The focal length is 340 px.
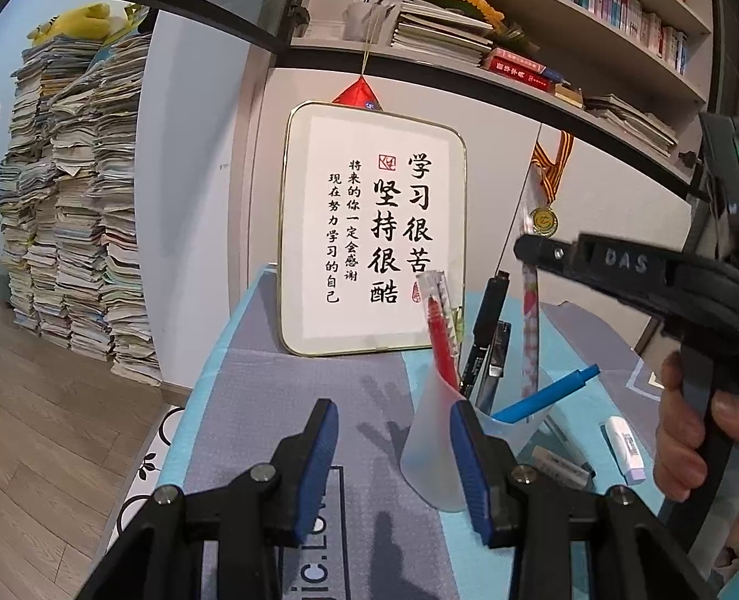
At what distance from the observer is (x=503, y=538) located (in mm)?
56

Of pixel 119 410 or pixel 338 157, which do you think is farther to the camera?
pixel 119 410

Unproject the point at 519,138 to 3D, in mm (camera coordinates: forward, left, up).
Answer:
(547, -278, 316)

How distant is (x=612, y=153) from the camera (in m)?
0.554

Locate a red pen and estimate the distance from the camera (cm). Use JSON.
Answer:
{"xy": [443, 336], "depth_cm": 16.4}

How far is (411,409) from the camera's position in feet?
0.878

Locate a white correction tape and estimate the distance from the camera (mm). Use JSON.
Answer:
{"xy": [624, 449], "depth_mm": 223}

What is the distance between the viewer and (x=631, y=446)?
225 mm

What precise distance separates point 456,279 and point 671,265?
0.272 meters

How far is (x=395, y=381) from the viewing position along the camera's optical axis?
0.296m

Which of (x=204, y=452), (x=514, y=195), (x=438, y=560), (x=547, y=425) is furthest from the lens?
(x=514, y=195)

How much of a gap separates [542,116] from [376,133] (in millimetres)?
455

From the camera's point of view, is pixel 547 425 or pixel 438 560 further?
pixel 547 425

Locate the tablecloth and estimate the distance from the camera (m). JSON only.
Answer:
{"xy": [265, 438], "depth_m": 0.217}

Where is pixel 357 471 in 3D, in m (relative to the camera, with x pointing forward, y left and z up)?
(0.208, 0.010, -0.115)

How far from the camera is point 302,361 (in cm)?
29.9

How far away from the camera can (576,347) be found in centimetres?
40.4

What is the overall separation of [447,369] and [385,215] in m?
0.192

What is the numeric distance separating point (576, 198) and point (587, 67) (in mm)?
514

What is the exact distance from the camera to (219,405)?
0.234 meters

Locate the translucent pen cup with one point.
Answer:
(441, 438)

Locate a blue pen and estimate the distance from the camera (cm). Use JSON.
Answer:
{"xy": [548, 394], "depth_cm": 15.3}
